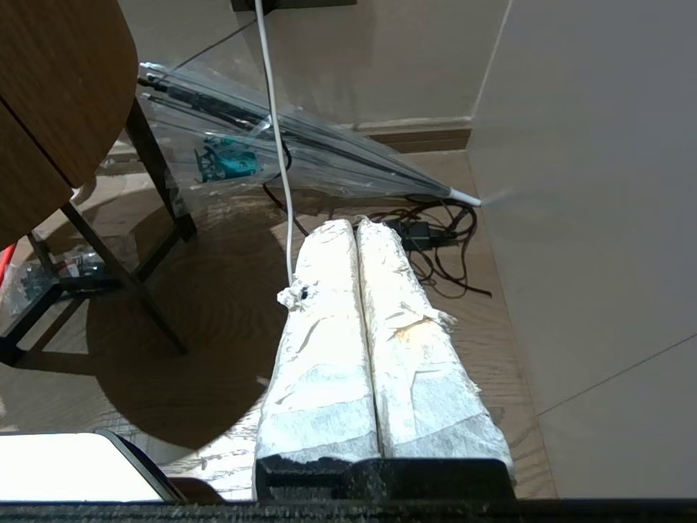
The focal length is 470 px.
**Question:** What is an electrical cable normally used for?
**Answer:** It is used to carry power or signals to and between devices.

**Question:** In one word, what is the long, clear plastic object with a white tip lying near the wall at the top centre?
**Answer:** Umbrella

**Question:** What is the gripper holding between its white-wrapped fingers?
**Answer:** Nothing

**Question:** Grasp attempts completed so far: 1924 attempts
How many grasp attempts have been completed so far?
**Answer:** 1924 grasp attempts have been completed so far.

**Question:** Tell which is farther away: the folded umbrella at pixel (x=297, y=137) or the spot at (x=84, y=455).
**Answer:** the folded umbrella at pixel (x=297, y=137)

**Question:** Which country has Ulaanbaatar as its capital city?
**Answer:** Ulaanbaatar is the capital city of Mongolia.

